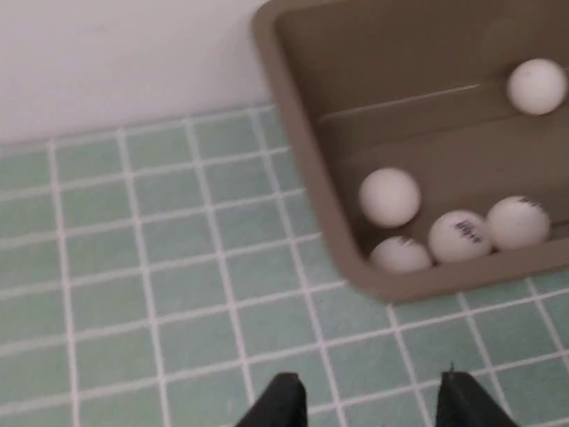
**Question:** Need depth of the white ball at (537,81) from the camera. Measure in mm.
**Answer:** 459

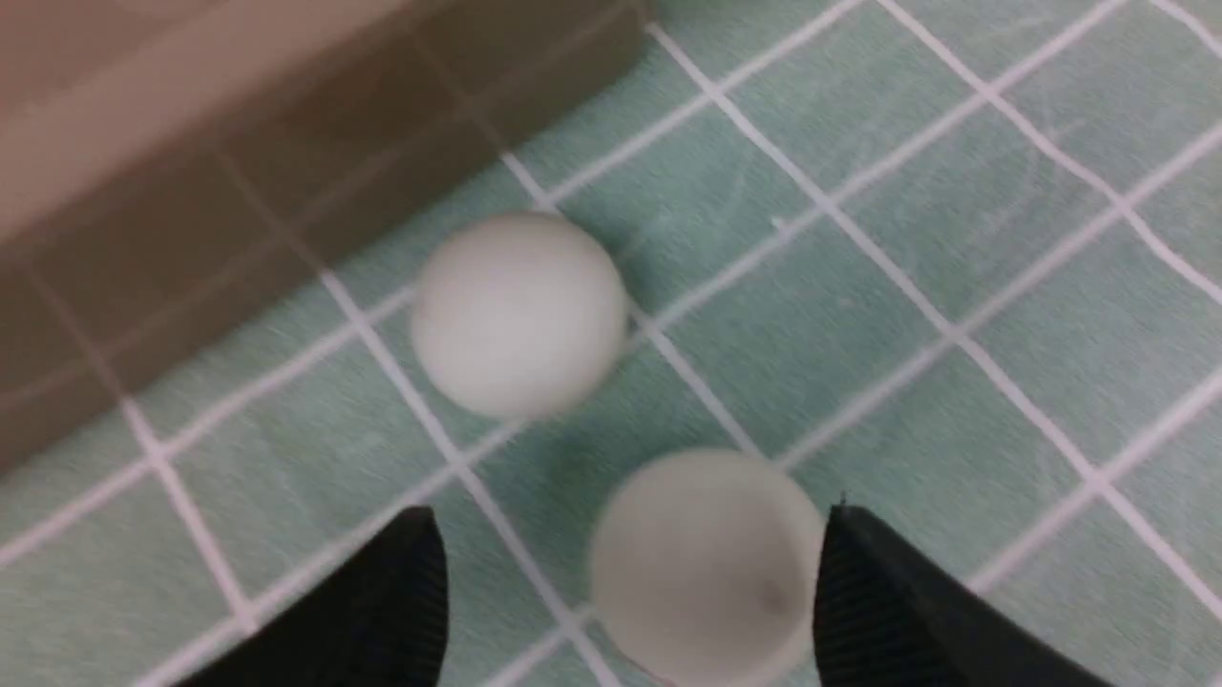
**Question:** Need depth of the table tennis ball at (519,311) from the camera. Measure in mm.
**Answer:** 149

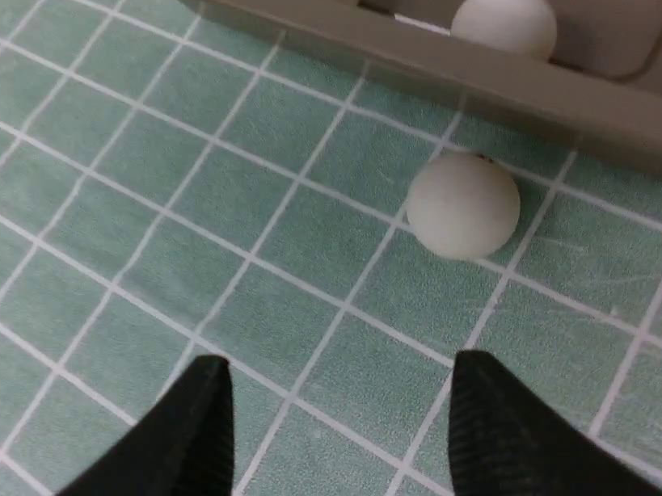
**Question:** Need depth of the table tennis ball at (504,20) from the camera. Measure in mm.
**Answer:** 221

